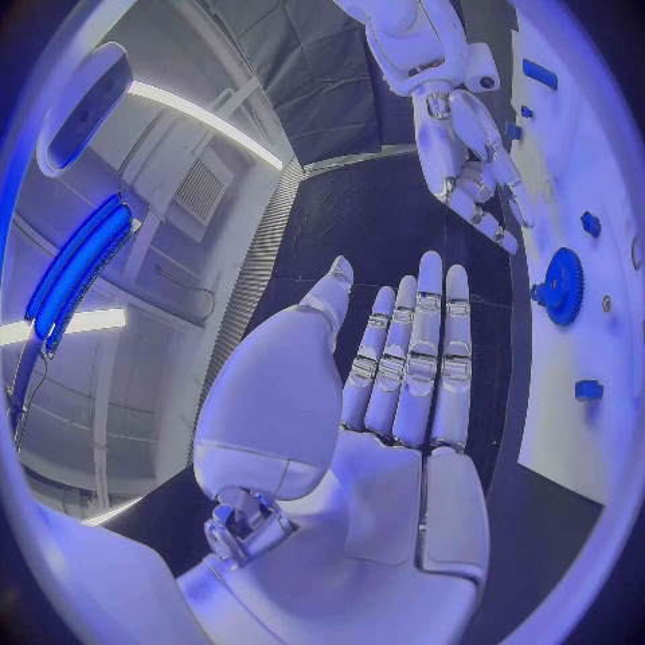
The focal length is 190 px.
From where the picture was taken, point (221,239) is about 1.8m away.
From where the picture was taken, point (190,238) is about 1.6m away.
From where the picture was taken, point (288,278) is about 1.1m away.
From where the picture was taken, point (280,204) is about 1.4m away.
